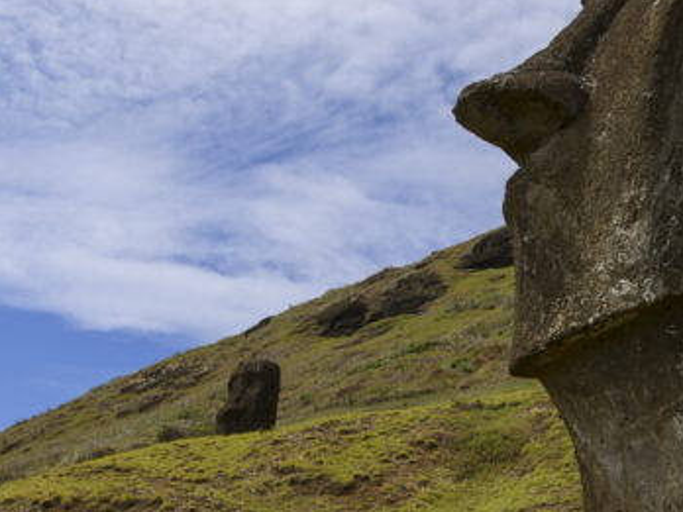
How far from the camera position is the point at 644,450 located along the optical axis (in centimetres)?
867

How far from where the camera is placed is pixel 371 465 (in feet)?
97.4

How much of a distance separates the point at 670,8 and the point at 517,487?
18.7 m

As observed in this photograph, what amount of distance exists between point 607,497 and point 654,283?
1.88 metres

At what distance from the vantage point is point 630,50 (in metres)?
9.23

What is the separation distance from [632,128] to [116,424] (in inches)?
2864

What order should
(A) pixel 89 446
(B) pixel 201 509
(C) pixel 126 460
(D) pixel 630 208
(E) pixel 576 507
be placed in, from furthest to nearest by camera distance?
(A) pixel 89 446 > (C) pixel 126 460 > (B) pixel 201 509 > (E) pixel 576 507 > (D) pixel 630 208

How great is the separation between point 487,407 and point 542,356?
25.7m

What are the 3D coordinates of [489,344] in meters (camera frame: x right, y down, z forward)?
(7.93, 4.72, 60.87)

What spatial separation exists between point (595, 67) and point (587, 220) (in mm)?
1502

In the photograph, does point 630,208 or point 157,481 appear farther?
point 157,481

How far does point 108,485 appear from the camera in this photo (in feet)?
95.7

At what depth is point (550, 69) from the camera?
968 centimetres

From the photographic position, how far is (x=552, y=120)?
9.58 m

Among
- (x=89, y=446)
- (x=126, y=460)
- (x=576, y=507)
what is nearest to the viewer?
(x=576, y=507)

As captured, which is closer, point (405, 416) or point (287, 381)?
point (405, 416)

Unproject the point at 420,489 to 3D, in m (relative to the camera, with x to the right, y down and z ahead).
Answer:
(1.97, 5.76, 28.12)

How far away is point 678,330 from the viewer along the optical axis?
27.9 ft

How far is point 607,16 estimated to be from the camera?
389 inches

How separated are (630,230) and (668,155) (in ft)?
2.24

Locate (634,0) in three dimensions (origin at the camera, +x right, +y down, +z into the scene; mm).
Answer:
(2479, -2154, 9613)

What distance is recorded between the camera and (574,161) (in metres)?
9.23

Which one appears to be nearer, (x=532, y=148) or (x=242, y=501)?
(x=532, y=148)
